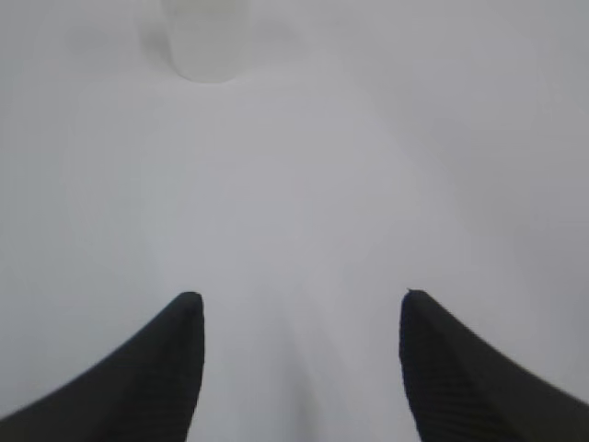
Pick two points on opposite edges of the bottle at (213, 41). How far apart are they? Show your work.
Physical size ≈ 5.4 cm
Opposite edges: (169, 41), (246, 41)
Apparent size = 246 − 169 = 77 px
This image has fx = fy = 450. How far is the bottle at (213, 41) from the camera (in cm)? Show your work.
Depth = focal length × physical size / apparent size = 450 × 5.4 / 77 = 31.6 cm
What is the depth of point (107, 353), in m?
0.190
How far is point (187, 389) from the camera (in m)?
0.104
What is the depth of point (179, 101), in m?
0.317
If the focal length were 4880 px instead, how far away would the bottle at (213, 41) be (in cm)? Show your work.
Depth = focal length × physical size / apparent size = 4880 × 5.4 / 77 = 342.2 cm
